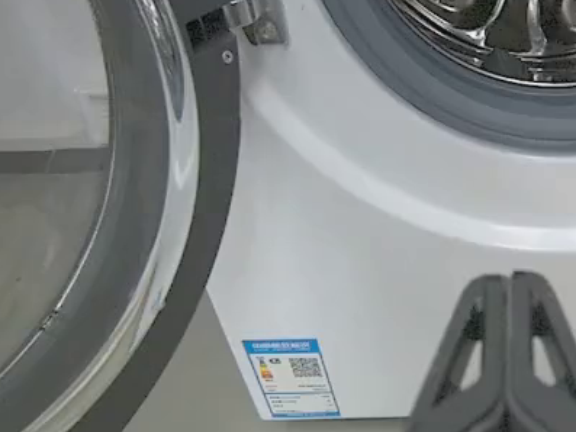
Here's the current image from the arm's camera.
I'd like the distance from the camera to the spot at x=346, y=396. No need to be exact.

68 centimeters from the camera.

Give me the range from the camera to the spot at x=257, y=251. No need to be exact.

Maybe 60 centimeters.

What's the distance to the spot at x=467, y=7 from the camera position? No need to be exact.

It's about 82 centimeters away.

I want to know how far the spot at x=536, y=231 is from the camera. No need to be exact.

53 centimeters.

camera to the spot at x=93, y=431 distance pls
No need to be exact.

Close to 44 centimeters.

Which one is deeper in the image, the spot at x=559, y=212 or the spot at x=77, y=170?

I think the spot at x=559, y=212.

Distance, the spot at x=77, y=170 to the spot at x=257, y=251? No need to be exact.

Just about 21 centimeters.

